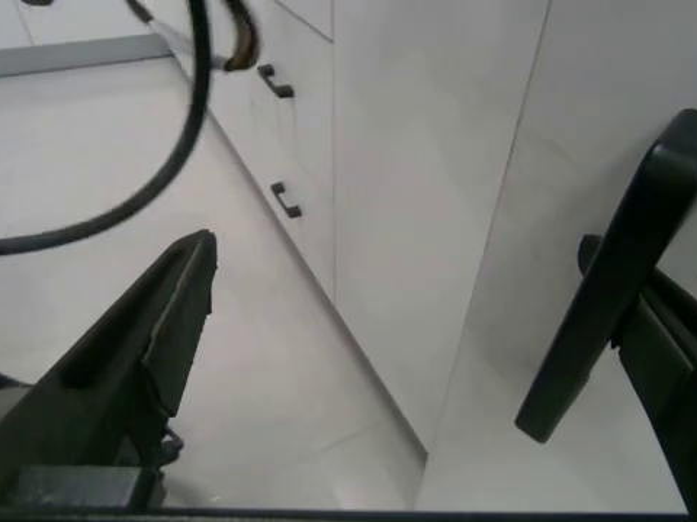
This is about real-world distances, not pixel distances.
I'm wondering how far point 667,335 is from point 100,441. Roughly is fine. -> 10 centimetres
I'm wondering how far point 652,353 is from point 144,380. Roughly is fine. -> 9 centimetres
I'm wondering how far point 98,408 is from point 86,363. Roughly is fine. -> 1 centimetre
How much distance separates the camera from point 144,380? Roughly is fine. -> 8 centimetres
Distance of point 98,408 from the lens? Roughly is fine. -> 7 centimetres
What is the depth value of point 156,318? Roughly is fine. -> 9 centimetres
